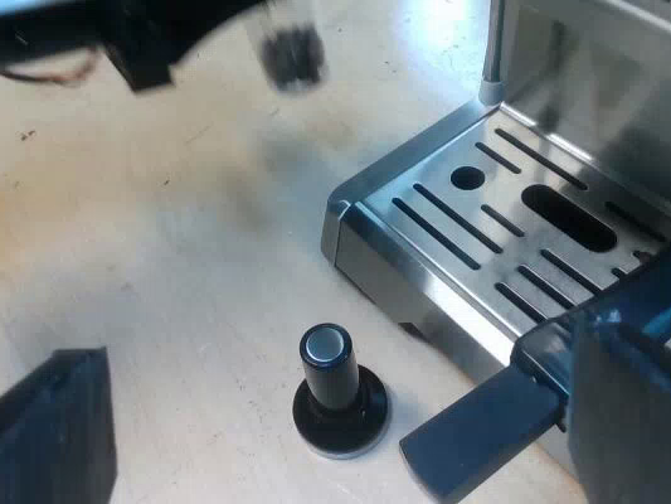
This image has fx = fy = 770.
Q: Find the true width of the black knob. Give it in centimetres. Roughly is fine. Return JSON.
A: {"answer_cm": 5}
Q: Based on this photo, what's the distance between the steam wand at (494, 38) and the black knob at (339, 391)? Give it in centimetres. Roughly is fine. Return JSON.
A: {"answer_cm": 20}
